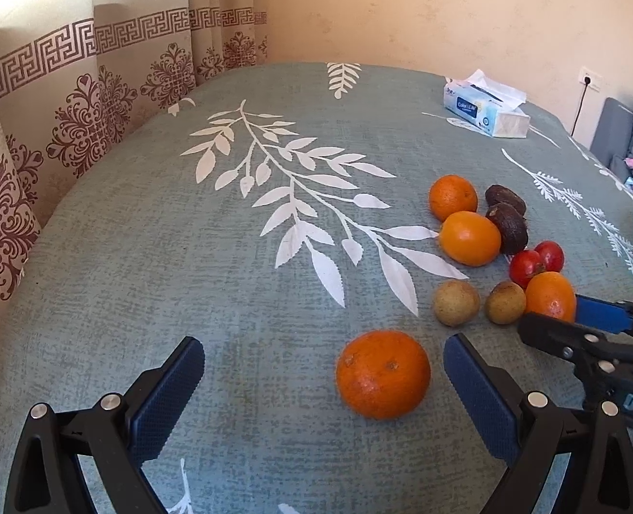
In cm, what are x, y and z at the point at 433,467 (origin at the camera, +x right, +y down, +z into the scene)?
(5.0, 9.2, 9.9)

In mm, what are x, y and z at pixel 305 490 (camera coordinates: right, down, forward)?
(-5, 96, 95)

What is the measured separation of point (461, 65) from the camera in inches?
36.04

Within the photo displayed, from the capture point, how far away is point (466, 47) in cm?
85.7

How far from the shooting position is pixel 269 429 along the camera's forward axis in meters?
0.113

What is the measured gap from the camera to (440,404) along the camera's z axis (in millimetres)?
120

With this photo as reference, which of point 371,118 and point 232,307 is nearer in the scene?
point 232,307

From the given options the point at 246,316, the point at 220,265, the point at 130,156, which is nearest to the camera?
the point at 246,316

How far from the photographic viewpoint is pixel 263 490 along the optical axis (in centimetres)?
9.3

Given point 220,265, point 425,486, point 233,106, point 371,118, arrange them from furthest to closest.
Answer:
point 233,106, point 371,118, point 220,265, point 425,486

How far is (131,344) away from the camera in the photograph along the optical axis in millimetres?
133

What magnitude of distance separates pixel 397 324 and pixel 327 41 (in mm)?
1136

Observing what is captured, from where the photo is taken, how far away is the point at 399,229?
20.9cm

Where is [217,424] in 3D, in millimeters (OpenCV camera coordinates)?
(-44, 75, 112)

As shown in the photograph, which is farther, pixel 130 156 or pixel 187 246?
pixel 130 156

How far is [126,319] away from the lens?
0.467ft

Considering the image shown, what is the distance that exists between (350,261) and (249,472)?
0.438 feet

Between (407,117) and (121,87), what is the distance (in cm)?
46.7

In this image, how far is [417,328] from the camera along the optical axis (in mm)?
152

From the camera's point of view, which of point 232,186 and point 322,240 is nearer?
point 322,240

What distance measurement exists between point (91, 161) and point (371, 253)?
0.339 m

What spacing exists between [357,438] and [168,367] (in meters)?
0.083

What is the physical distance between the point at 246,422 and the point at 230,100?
16.74 inches
